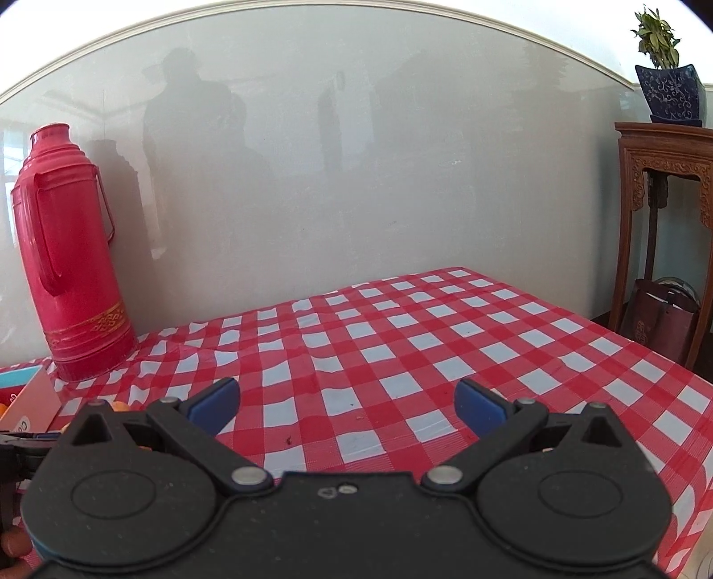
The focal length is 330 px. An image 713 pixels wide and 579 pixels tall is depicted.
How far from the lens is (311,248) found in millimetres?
544

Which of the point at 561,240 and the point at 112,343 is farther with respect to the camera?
the point at 561,240

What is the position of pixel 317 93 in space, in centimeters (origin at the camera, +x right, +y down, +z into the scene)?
(-5.1, -34.3, 46.9)

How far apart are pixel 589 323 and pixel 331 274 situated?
40.9 centimetres

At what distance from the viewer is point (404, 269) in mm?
601

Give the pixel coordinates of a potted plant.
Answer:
(668, 84)

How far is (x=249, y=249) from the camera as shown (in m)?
0.516

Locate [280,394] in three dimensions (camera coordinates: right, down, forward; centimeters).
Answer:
(-6.3, 8.7, 29.8)

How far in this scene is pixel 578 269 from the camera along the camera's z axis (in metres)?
0.748

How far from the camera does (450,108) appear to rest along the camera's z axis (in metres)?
0.534

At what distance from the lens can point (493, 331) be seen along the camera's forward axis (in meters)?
0.357

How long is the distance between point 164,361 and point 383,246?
0.399 metres

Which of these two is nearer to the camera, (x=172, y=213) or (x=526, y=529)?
(x=526, y=529)

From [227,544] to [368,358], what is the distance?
31.0cm

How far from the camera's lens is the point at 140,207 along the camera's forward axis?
443mm

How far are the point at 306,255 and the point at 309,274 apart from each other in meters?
0.033

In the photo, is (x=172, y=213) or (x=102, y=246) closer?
(x=102, y=246)

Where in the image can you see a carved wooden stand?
(659,178)

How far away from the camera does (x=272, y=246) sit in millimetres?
525
